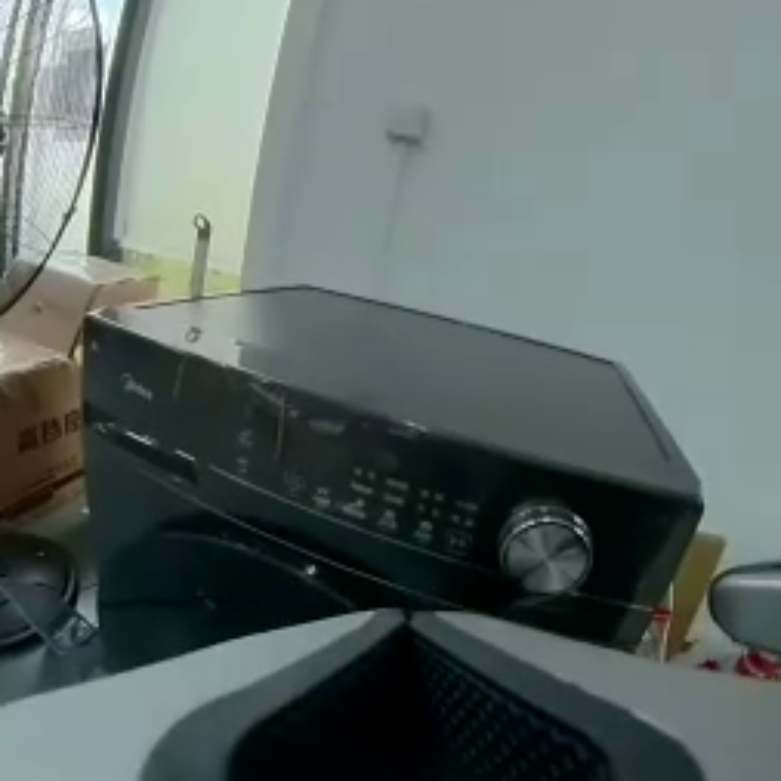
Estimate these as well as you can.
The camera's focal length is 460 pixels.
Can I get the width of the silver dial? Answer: ~6.5 cm
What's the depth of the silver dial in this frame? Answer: ~30.6 cm
